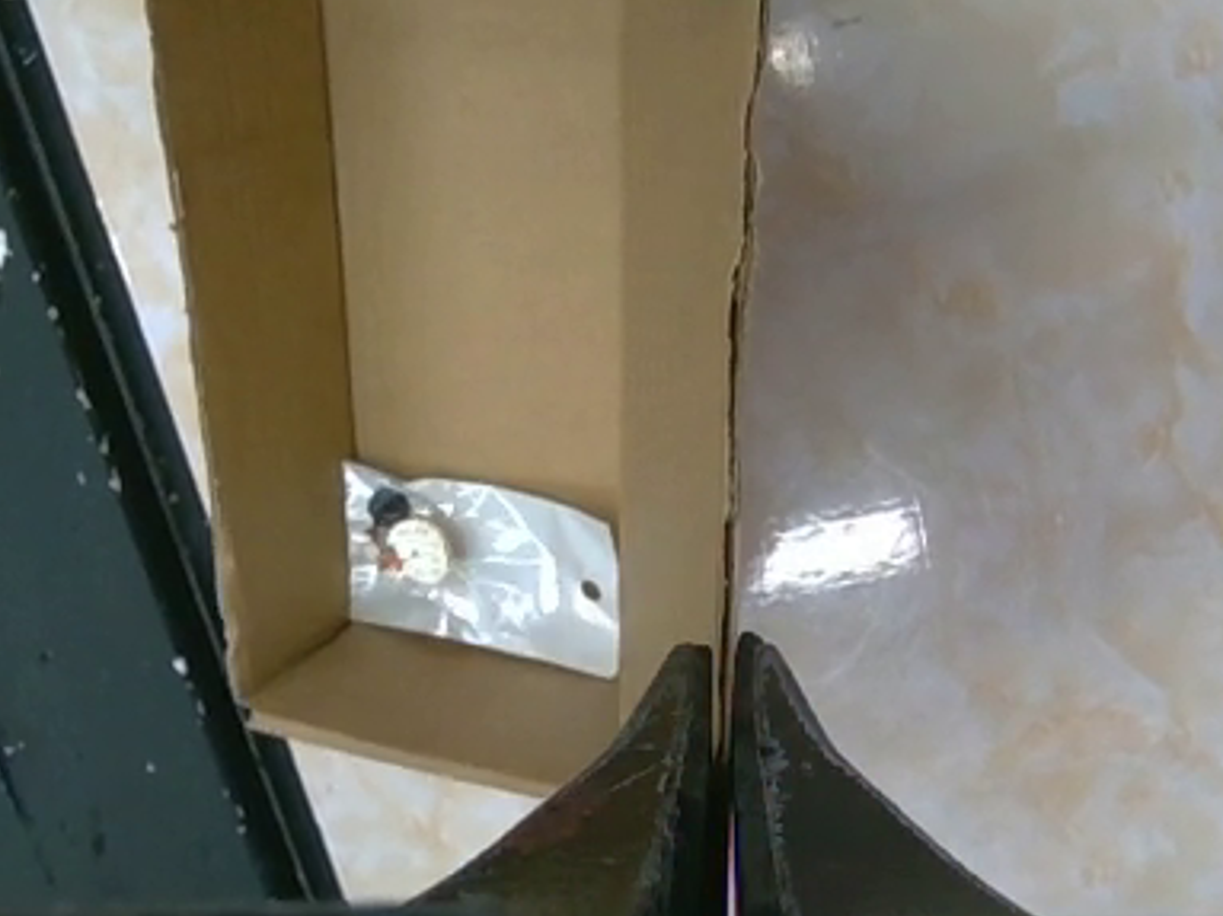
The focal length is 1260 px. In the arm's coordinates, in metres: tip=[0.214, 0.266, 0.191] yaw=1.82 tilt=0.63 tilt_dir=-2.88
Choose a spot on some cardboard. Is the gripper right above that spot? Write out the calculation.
Cardboard: at (458, 116)
Going straight down, the gripper lands at: (744, 414)
Error right in the image: about -0.065 m
Error up in the image: about 0.071 m
Image right, in the arm's axes = (cos(yaw), sin(yaw)) = (cos(1.82), sin(1.82)) = (-0.247, 0.969)
Image up, in the arm's axes = (-sin(yaw), cos(yaw)) = (-0.969, -0.247)
Move = error right * image right + error up * image up = -0.065 * (-0.247, 0.969) + 0.071 * (-0.969, -0.247) = (-0.053, -0.081) m
New position = tip + move = (0.214, 0.266) + (-0.053, -0.081) = (0.161, 0.185) m
Length of the move = sqrt((-0.053)^2 + (-0.081)^2) = 0.097 m
Lined up (within 0.02 m)? 0.097 >= 0.02, so no
